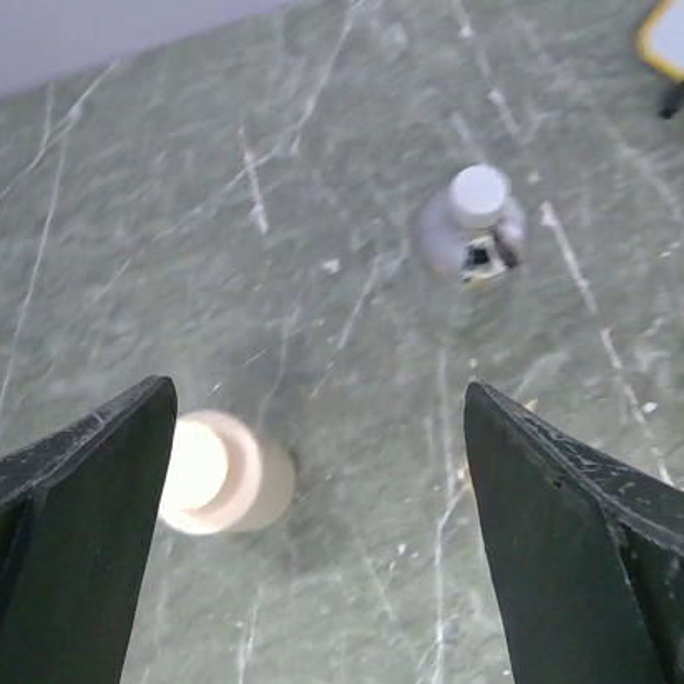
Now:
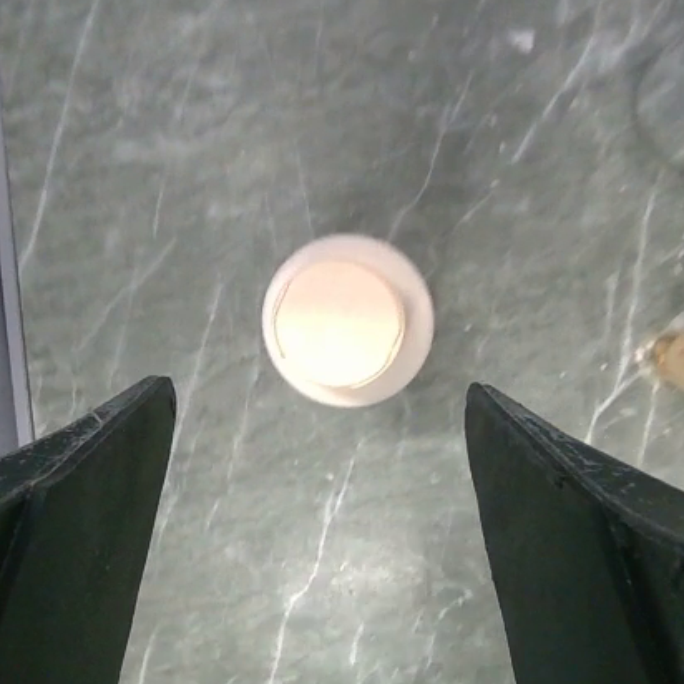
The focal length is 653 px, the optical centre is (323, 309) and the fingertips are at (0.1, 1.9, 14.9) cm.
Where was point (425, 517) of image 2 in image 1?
[323, 645]
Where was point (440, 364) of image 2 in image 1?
[312, 510]
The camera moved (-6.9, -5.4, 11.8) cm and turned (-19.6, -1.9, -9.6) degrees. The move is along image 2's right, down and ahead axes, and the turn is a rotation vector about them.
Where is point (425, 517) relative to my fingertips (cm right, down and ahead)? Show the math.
Same point in image 1: (323, 645)
Lens distortion: small
Corrected for the turn = (323, 645) rotated by (19.6, 1.9, 9.6) degrees = (311, 395)
Parallax in y = 395 − 517 = -122 px
Pixels from centre = 395 − 309 = 86 px
Depth = (focal length × move down − pixels from centre × move ahead) ÷ parallax = (653 × (-5.4) − 86 × 11.8) ÷ (-122) = (-3526.2 − 1014.8) ÷ (-122) = -4541 ÷ (-122) = 37.2 cm
Right of the camera = (x − centre x) × depth ÷ focal length = (425 − 323) × 37.2 ÷ 653 = 5.8 cm
Down from the camera = (y − centre y) × depth ÷ focal length = (517 − 309) × 37.2 ÷ 653 = 11.8 cm
Offset = (right, down, depth) − fingertips = (5.8, 11.8, 37.2) − (0.1, 1.9, 14.9) = (5.7, 9.9, 22.3) cm
Between the fingers? no
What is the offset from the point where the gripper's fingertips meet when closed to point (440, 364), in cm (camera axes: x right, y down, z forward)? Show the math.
Same point in image 1: (312, 510)
Lens distortion: small
Corrected for the turn = (312, 510) rotated by (19.6, 1.9, 9.6) degrees = (320, 279)
Parallax in x = 320 − 440 = -120 px
Pixels from centre = 320 − 323 = -3 px
Depth = (focal length × move right − pixels from centre × move ahead) ÷ parallax = (653 × (-6.9) − (-3) × 11.8) ÷ (-120) = (-4505.7 − (-35.4)) ÷ (-120) = -4470.3 ÷ (-120) = 37.3 cm
Right of the camera = (x − centre x) × depth ÷ focal length = (440 − 323) × 37.3 ÷ 653 = 6.7 cm
Down from the camera = (y − centre y) × depth ÷ focal length = (364 − 309) × 37.3 ÷ 653 = 3.1 cm
Offset = (right, down, depth) − fingertips = (6.7, 3.1, 37.3) − (0.1, 1.9, 14.9) = (6.6, 1.2, 22.4) cm
Between the fingers? no
